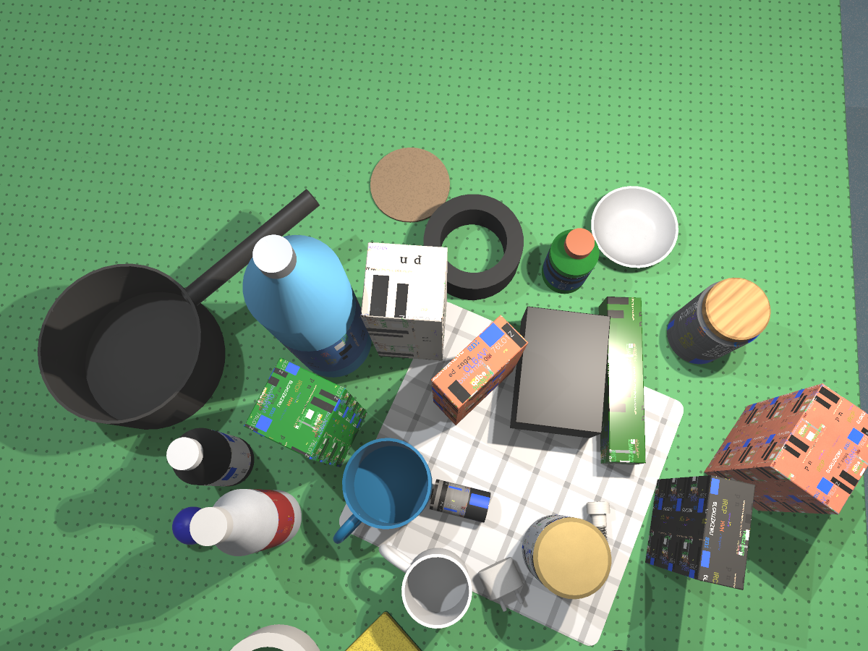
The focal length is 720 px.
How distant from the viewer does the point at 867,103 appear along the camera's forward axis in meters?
1.912

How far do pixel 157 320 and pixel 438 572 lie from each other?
0.433 metres

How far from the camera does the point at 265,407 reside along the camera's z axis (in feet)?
2.088

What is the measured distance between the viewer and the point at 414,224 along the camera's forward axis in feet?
2.879

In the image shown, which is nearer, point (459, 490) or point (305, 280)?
point (305, 280)

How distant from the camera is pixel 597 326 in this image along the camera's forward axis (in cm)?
77.7

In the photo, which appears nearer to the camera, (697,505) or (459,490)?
(697,505)

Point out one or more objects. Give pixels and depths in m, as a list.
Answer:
- box (477, 369): 0.669 m

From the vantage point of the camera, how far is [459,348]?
841 mm

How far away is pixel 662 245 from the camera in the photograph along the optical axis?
852mm

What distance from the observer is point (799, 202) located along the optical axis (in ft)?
2.878

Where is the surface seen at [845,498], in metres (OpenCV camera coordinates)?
(0.360, 0.152, 0.634)

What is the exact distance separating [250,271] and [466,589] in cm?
40.8

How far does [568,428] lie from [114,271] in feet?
1.679

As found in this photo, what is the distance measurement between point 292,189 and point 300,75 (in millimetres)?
156

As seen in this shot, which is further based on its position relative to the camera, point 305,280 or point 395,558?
point 395,558

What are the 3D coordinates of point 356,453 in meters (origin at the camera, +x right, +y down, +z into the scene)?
(-0.079, 0.130, 0.738)

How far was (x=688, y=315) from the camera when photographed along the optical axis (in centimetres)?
76.4
